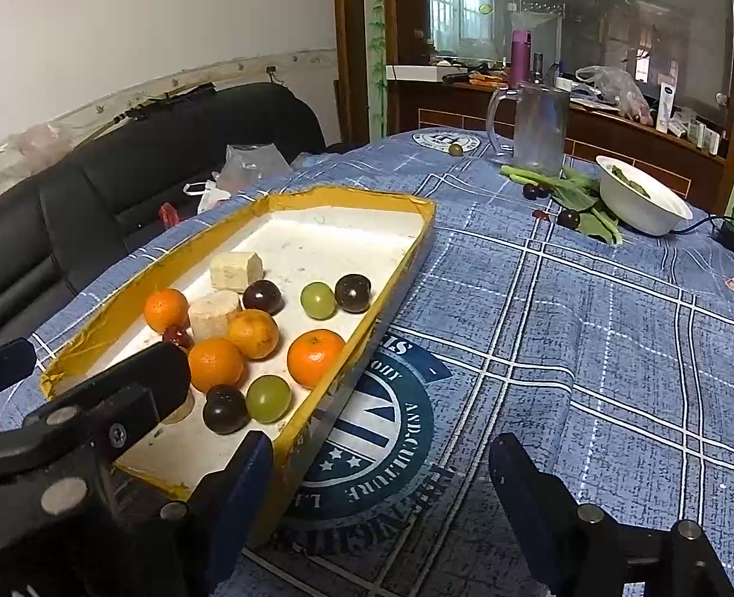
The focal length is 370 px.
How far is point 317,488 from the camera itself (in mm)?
160

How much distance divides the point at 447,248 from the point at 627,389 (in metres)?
0.200

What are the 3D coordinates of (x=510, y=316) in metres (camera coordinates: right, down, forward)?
(0.104, 0.011, 0.256)

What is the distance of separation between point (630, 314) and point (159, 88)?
1.415 metres

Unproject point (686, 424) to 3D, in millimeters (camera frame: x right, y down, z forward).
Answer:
(208, 75, 163)

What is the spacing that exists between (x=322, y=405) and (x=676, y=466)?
0.679 feet

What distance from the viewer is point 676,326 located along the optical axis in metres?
0.236

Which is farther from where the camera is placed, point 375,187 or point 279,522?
point 375,187

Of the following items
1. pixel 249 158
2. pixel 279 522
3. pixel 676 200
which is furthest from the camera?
pixel 249 158

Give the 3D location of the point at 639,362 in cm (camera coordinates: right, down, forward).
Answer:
(19.7, 4.1, 21.2)

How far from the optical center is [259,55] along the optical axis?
1262 mm

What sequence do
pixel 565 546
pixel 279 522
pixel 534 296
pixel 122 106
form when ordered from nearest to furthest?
pixel 565 546 < pixel 279 522 < pixel 534 296 < pixel 122 106

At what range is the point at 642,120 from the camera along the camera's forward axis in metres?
0.779

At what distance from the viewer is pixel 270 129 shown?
3.901 ft

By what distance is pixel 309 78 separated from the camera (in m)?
1.494

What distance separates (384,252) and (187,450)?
22.8 centimetres

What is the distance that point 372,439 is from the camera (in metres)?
0.182

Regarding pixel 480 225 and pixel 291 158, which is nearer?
pixel 480 225

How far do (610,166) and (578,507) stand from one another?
0.501 m

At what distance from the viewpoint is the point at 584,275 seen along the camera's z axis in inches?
11.49

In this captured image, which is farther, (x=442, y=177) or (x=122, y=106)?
(x=122, y=106)

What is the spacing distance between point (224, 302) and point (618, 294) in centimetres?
31.7

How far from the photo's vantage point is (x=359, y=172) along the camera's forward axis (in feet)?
1.626
